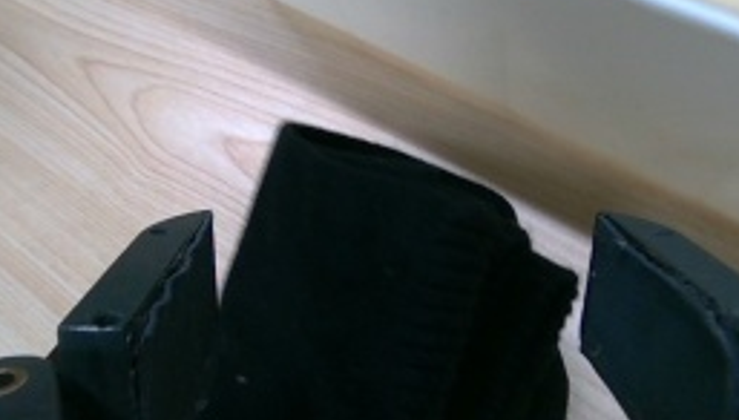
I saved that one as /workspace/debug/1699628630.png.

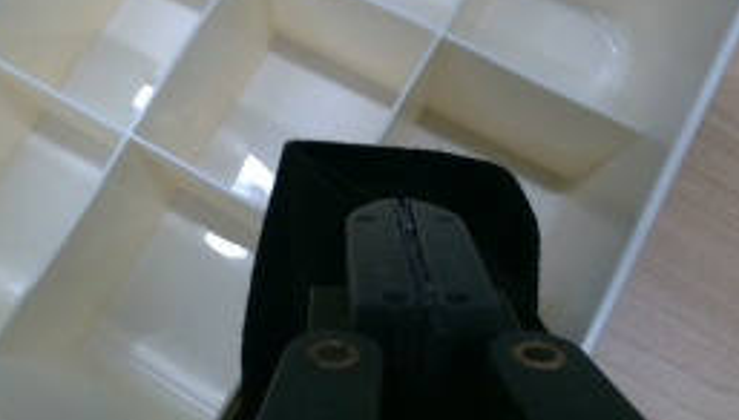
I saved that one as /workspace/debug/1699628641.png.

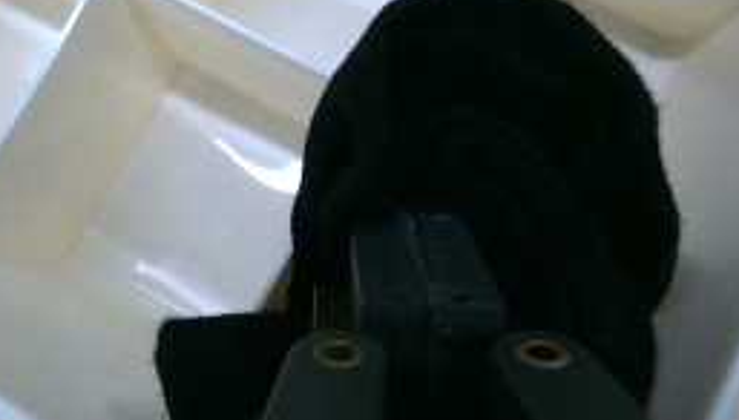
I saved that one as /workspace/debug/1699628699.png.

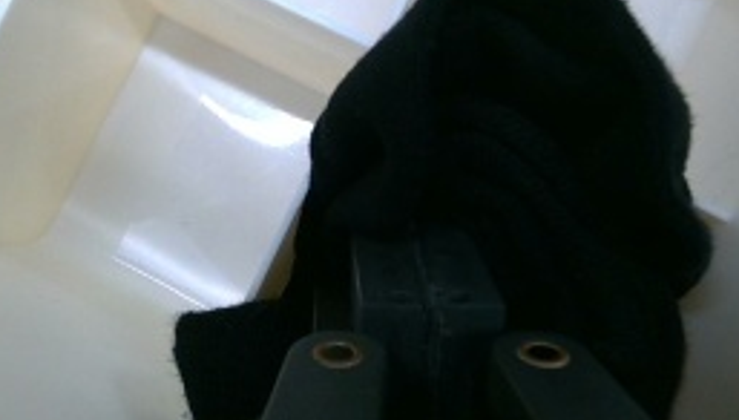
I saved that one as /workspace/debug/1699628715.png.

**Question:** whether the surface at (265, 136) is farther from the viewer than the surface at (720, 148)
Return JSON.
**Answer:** {"estimate": true}

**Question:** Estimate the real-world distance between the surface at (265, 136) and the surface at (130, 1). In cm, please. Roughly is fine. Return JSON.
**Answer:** {"estimate_cm": 4}

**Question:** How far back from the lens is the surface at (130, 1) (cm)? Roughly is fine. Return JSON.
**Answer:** {"estimate_cm": 13}

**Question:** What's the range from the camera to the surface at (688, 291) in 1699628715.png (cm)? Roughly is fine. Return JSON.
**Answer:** {"estimate_cm": 8}

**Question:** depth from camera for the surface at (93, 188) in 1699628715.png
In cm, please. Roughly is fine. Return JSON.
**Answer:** {"estimate_cm": 14}

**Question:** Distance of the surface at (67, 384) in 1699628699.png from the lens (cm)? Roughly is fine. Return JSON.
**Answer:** {"estimate_cm": 9}

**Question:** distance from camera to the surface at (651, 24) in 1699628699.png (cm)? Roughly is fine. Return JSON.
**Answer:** {"estimate_cm": 16}

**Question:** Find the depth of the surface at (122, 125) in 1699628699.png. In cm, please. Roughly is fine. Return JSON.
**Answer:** {"estimate_cm": 15}

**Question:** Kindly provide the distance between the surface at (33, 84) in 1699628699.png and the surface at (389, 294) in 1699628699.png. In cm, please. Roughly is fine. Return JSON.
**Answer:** {"estimate_cm": 8}

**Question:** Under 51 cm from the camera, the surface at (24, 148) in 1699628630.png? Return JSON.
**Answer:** {"estimate": true}

